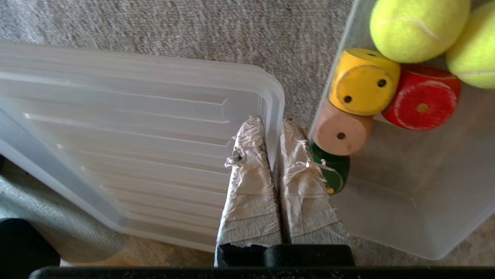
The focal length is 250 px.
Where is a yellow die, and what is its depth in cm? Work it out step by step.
Position in the image: (366, 76)
Opposite edges: (355, 114), (374, 51)
Span in the image = √((374 − 355)² + (114 − 51)²) = 66 px
Physical span ≈ 6.0 cm
Depth = focal length × physical span / span in the image = 250 × 6.0 / 66 = 22.7 cm
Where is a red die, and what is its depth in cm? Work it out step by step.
Position in the image: (422, 107)
Opposite edges: (410, 129), (437, 69)
Span in the image = √((437 − 410)² + (129 − 69)²) = 66 px
Physical span ≈ 5.6 cm
Depth = focal length × physical span / span in the image = 250 × 5.6 / 66 = 21.2 cm
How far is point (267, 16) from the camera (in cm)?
26.6
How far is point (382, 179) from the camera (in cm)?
31.8
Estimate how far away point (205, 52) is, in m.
0.308
